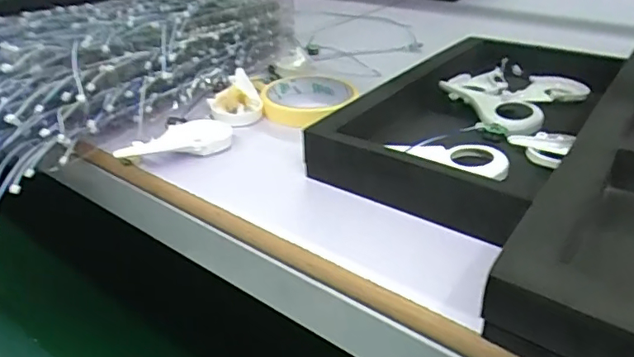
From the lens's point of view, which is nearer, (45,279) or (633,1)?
(633,1)

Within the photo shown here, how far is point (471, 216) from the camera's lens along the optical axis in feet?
0.996

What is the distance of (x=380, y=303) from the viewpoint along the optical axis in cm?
27.0

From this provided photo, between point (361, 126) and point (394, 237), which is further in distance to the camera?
point (361, 126)

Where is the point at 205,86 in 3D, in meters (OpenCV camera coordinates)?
(-0.112, -0.092, 0.518)

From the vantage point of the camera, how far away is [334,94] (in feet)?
1.686

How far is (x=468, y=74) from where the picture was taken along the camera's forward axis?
0.498m

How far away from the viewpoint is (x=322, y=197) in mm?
372

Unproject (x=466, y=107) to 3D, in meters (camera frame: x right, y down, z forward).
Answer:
(0.125, -0.060, 0.433)

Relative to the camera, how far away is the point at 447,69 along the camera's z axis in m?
0.476

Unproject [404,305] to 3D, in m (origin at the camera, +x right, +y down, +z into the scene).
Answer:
(0.044, 0.063, 0.259)

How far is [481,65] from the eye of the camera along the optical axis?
0.512m

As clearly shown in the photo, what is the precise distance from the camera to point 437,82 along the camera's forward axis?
45.3cm

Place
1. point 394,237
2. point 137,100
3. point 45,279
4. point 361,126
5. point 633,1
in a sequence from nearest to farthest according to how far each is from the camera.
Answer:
1. point 394,237
2. point 361,126
3. point 137,100
4. point 633,1
5. point 45,279

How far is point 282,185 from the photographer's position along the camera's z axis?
15.43 inches

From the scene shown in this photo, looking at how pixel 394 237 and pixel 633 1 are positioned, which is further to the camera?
pixel 633 1

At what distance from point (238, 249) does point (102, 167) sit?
6.15 inches

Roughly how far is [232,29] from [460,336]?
0.424m

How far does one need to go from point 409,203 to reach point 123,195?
232mm

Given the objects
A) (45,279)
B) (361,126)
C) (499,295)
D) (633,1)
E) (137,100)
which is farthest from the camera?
(45,279)

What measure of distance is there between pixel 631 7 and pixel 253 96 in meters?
0.664

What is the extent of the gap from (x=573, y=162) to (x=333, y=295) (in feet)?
0.465

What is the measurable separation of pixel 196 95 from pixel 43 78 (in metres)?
0.151
